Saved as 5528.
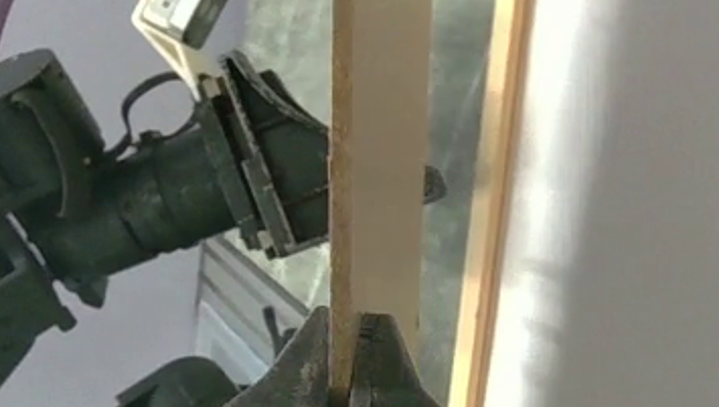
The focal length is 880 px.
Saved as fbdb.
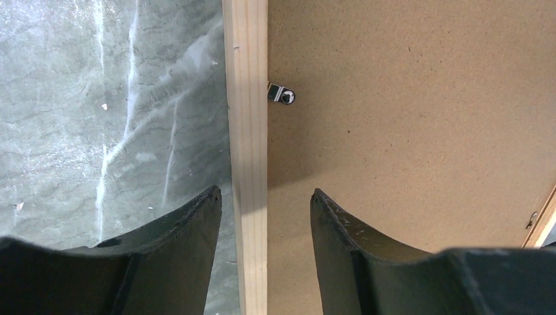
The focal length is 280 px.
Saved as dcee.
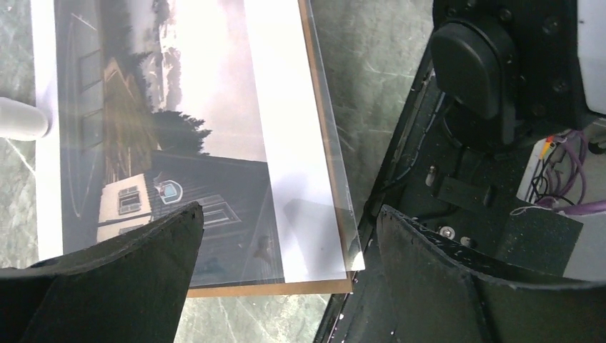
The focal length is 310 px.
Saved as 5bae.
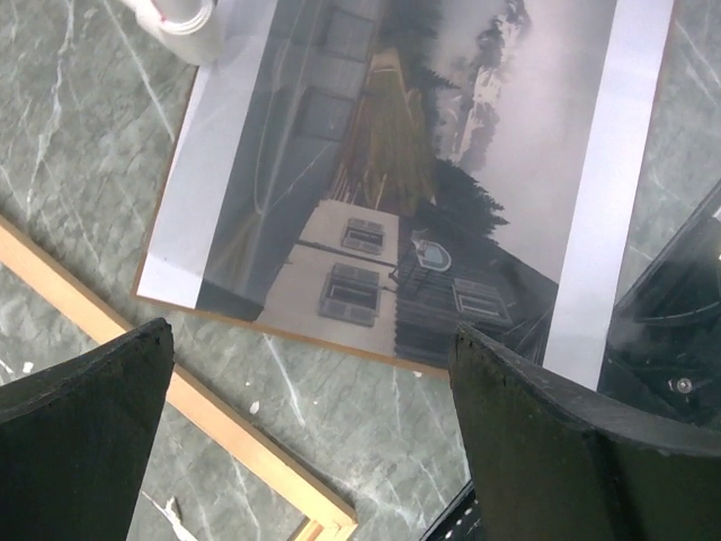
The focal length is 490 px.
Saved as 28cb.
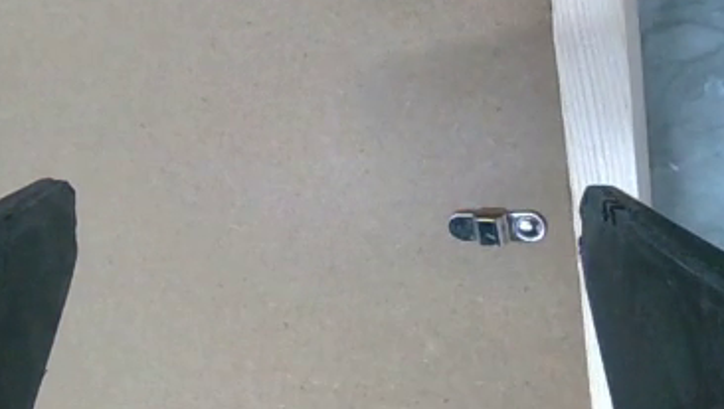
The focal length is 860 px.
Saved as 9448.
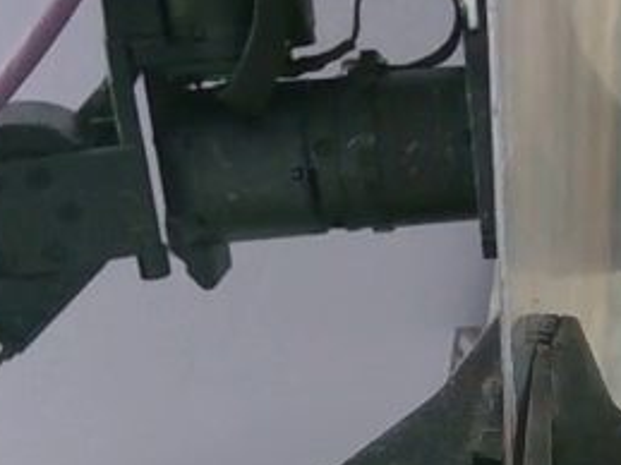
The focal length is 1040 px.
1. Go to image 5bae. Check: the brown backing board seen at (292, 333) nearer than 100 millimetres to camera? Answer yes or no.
No
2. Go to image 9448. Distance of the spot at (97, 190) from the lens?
I'd say 353 millimetres.
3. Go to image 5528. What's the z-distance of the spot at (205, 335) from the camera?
859 millimetres.
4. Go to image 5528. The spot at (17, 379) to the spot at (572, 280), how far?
575 millimetres or so.
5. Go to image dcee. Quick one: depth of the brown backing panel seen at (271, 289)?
Approximately 175 millimetres.
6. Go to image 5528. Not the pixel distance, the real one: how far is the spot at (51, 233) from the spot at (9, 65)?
It's about 84 millimetres.
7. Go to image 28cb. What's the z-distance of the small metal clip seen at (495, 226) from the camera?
Depth: 212 millimetres.
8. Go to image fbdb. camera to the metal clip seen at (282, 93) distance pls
The depth is 143 millimetres.
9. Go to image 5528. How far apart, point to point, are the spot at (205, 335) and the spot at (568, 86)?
The distance is about 530 millimetres.
